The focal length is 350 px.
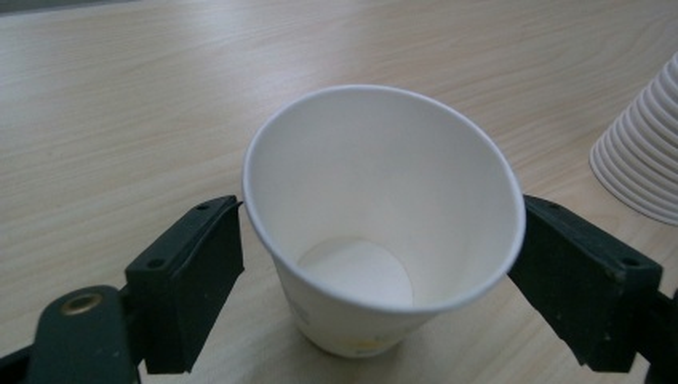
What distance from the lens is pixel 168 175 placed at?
0.608ft

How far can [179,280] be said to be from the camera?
0.066 metres

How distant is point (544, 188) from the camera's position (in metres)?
0.203

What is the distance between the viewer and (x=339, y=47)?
0.939 ft

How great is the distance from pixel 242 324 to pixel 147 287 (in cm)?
8.5

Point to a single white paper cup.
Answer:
(376, 240)

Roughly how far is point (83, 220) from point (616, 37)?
1.556 ft

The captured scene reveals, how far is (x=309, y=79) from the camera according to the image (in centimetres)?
25.3

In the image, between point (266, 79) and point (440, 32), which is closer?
point (266, 79)

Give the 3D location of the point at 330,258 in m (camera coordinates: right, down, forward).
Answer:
(-0.004, 0.029, 0.153)

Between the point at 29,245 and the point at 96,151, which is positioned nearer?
the point at 29,245

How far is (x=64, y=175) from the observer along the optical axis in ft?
0.588

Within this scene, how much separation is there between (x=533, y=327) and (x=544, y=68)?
23.9 cm

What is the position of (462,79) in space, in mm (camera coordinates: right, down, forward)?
(97, -89, 272)

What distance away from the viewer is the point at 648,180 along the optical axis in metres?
0.186

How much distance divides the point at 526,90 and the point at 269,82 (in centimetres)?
19.8

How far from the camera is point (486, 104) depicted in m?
0.253

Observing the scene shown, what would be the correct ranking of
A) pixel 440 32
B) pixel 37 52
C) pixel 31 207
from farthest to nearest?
pixel 440 32
pixel 37 52
pixel 31 207
